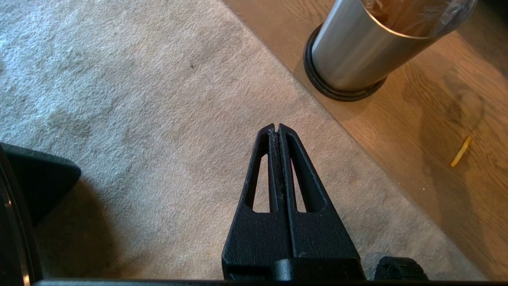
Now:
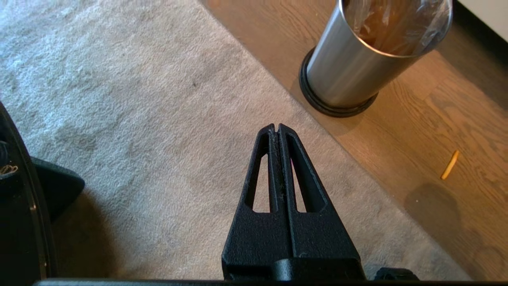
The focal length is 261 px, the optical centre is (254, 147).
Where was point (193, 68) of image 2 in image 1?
[190, 49]
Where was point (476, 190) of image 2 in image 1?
[486, 178]
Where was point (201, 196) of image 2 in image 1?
[201, 184]
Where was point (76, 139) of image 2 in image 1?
[70, 125]
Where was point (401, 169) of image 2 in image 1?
[409, 155]
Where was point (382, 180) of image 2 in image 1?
[388, 167]
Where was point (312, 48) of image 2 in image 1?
[319, 26]
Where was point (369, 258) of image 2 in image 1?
[372, 247]
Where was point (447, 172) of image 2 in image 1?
[456, 159]
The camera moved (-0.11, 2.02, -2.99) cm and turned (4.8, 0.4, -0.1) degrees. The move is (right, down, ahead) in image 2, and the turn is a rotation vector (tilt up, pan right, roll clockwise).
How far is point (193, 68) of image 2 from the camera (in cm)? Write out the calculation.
Same point in image 1: (190, 49)
Lens distortion: small
Without the rotation = (190, 49) rotated by (-4.8, -0.4, 0.1) degrees = (190, 73)
Disparity in y = 73 - 68 = 5 px, too small to triangulate
Depth ~ 74.0 cm
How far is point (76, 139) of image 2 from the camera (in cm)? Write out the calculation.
Same point in image 1: (70, 125)
Lens distortion: small
Without the rotation = (70, 125) rotated by (-4.8, -0.4, 0.1) degrees = (68, 147)
Disparity in x = 68 - 76 = -8 px, too small to triangulate
Depth ~ 70.0 cm
